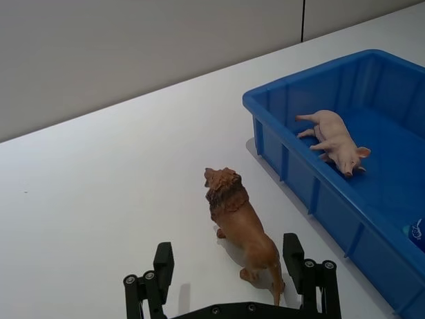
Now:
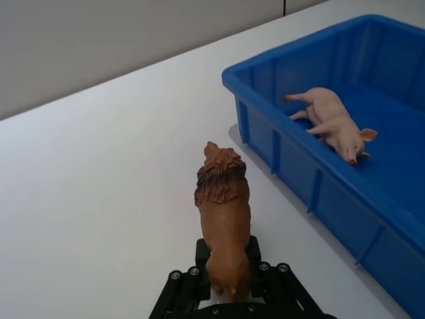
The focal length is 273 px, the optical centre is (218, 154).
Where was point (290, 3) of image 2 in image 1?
[307, 30]
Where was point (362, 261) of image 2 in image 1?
[350, 255]
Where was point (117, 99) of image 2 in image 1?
[151, 111]
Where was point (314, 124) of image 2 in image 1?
[319, 141]
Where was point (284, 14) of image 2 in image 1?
[301, 41]
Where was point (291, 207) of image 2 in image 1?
[295, 210]
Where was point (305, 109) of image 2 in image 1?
[312, 128]
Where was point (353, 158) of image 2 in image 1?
[349, 171]
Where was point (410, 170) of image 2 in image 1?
[399, 184]
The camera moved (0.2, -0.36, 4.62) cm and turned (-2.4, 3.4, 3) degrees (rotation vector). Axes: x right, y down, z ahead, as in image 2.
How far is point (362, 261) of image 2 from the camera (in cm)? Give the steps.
Same point in image 1: (350, 255)
Lens distortion: small
With the camera's turn undone = (350, 255) rotated by (2.4, -3.4, -3) degrees = (333, 233)
Parallax in x = 333 - 362 = -29 px
Pixels from centre = 333 - 218 = 115 px
Depth = (focal length * move right - pixels from centre * move ahead) / parallax = (273 * 0.2 - 115 * 4.62) / (-29) = (54.6 - 531.3) / (-29) = -476.7 / (-29) = 16.4 cm
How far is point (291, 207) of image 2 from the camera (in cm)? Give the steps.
Same point in image 1: (295, 210)
Lens distortion: small
With the camera's turn undone = (295, 210) rotated by (2.4, -3.4, -3) degrees = (280, 194)
Parallax in y = 194 - 207 = -13 px
Pixels from centre = 194 - 154 = 40 px
Depth = (focal length * move down - pixels from centre * move ahead) / parallax = (273 * (-0.36) - 40 * 4.62) / (-13) = (-98.28 - 184.8) / (-13) = -283.08 / (-13) = 21.8 cm
